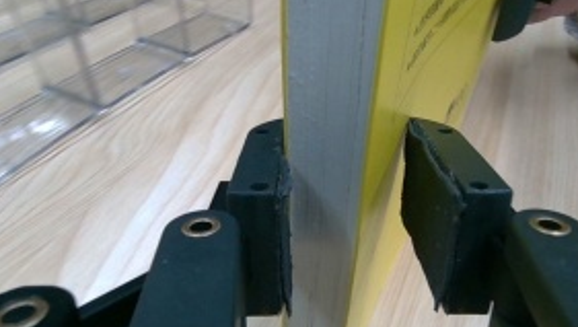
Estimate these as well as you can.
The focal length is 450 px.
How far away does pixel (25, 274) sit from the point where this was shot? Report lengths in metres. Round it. Around 0.19 m.
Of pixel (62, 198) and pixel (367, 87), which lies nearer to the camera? The closer one is pixel (367, 87).
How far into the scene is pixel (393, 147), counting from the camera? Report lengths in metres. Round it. Its depth is about 0.10 m.
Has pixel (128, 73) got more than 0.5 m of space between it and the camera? nope
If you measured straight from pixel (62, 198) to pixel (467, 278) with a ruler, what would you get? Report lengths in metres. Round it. 0.20 m or so.
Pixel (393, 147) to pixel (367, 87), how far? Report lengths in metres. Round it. Just about 0.03 m.
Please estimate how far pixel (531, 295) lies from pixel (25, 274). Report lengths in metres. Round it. Approximately 0.19 m.
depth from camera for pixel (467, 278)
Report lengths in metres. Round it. 0.08 m, roughly.
